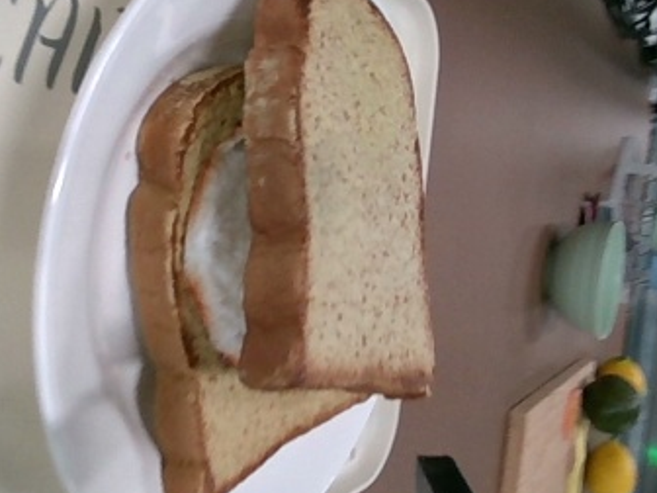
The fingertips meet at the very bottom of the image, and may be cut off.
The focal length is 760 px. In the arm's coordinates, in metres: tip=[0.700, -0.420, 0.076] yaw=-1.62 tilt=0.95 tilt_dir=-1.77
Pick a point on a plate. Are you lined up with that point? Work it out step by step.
Plate: at (88, 374)
Spot straight below the gripper: (54, 414)
Error right in the image ≈ 0.021 m
Error up in the image ≈ 0.000 m
Image right, in the arm's axes = (cos(yaw), sin(yaw)) = (cos(-1.62), sin(-1.62)) = (-0.049, -0.999)
Image up, in the arm's axes = (-sin(yaw), cos(yaw)) = (0.999, -0.049)
Move = error right · image right + error up · image up = 0.021 · (-0.049, -0.999) + 0.000 · (0.999, -0.049) = (-0.001, -0.021) m
Target = tip + move = (0.700, -0.420) + (-0.001, -0.021) = (0.699, -0.441) m
Length of the move = √((-0.001)² + (-0.021)²) = 0.021 m
Lined up (within 0.02 m)? 0.021 ≥ 0.02, so no
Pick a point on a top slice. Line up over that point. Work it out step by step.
Top slice: at (352, 198)
Spot straight below the gripper: (54, 414)
Error right in the image ≈ 0.104 m
Error up in the image ≈ 0.038 m
Image right, in the arm's axes = (cos(yaw), sin(yaw)) = (cos(-1.62), sin(-1.62)) = (-0.049, -0.999)
Image up, in the arm's axes = (-sin(yaw), cos(yaw)) = (0.999, -0.049)
Move = error right · image right + error up · image up = 0.104 · (-0.049, -0.999) + 0.038 · (0.999, -0.049) = (0.033, -0.106) m
Target = tip + move = (0.700, -0.420) + (0.033, -0.106) = (0.733, -0.526) m
Length of the move = √(0.033² + (-0.106)²) = 0.111 m
Already lined up (within 0.02 m)? 0.111 ≥ 0.02, so no
